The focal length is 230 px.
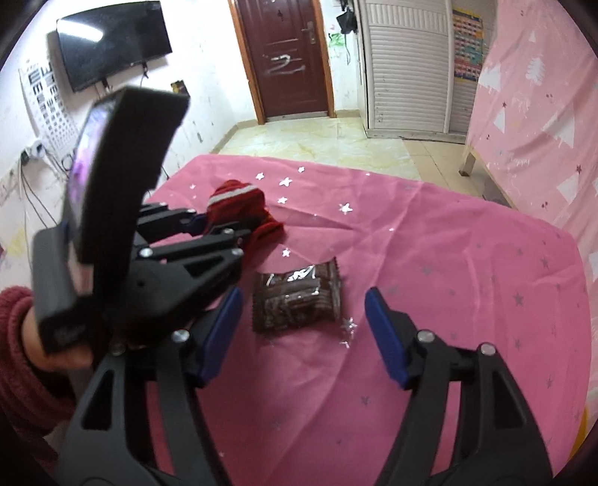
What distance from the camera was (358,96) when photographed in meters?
1.97

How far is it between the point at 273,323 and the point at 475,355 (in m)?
0.12

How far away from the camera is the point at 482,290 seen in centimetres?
13.3

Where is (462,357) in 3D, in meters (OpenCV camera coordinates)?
(0.061, 0.046, 0.063)

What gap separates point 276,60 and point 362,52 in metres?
1.07

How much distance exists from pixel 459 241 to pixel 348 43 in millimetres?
2328

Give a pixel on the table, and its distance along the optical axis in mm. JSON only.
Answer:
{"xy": [467, 261], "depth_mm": 152}

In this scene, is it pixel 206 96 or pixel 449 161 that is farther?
pixel 206 96

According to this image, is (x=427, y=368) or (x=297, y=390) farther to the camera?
(x=297, y=390)

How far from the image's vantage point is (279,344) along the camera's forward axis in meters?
0.14

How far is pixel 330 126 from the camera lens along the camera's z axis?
2139 mm

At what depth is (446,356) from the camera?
62 millimetres

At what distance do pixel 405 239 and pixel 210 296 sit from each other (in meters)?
0.15

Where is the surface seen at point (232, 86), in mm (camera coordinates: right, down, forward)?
(-809, -1716, 2143)

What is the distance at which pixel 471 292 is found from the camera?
0.443 ft

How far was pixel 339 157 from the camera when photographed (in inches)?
67.26

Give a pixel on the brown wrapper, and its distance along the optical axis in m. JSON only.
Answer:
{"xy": [296, 297], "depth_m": 0.141}

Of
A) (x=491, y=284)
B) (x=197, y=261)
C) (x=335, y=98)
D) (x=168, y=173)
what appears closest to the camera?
(x=197, y=261)

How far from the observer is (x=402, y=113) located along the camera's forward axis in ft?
5.42
